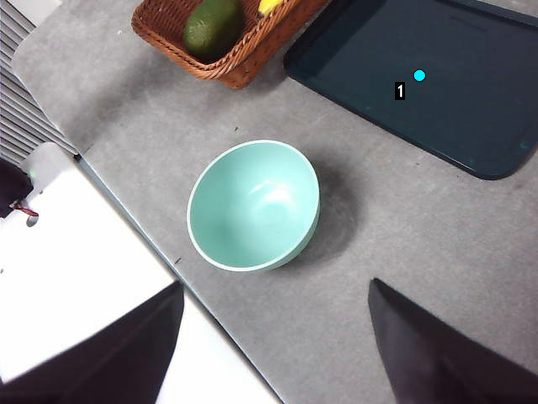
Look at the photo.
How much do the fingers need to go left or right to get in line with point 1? 14.0 centimetres to the right
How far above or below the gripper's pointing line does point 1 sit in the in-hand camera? 5.2 centimetres up
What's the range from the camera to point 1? 37.0 centimetres
